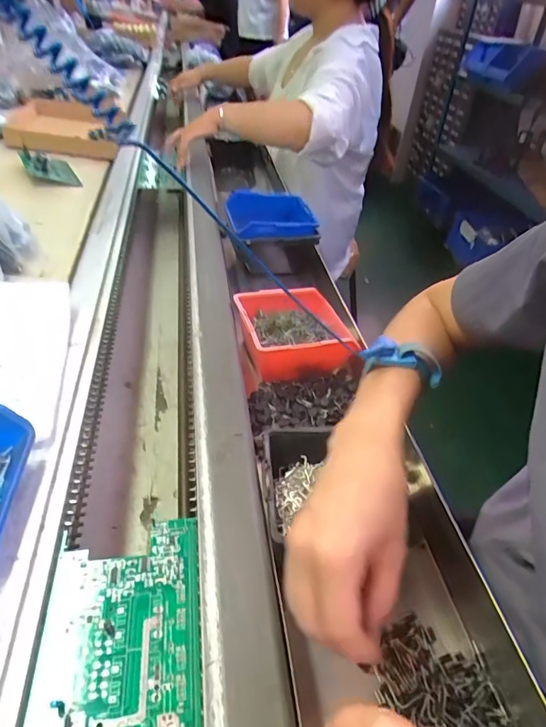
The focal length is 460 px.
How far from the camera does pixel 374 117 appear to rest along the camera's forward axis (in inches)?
40.60

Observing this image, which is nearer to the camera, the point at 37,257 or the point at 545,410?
the point at 545,410

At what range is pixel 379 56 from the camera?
3.206 feet

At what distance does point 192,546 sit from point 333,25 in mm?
1091

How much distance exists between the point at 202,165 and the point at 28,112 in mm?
554

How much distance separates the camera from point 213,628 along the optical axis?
0.28 meters

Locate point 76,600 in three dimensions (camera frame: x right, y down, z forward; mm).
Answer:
(-129, 156, 301)

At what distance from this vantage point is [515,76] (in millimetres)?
1692

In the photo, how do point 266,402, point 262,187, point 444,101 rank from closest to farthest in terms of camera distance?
point 266,402 → point 262,187 → point 444,101

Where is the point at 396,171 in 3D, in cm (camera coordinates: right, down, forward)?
(70.7, -109.6, 261.9)

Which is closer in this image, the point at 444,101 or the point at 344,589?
the point at 344,589

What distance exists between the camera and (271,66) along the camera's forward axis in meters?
1.26

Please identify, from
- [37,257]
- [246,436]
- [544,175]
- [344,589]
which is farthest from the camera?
[544,175]

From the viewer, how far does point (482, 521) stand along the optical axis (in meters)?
0.39

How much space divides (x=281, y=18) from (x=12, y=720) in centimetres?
279.3

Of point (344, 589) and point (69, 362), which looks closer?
point (344, 589)

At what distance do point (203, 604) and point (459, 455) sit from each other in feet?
0.85

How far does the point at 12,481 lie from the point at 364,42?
100.4 centimetres

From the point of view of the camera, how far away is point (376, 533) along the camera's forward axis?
25.7 cm

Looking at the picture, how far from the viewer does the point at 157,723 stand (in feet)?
0.84

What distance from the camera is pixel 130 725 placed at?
254 mm

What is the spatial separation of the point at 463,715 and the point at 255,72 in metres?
1.36

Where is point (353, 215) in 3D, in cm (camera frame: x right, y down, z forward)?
(21.7, -39.9, 123.7)
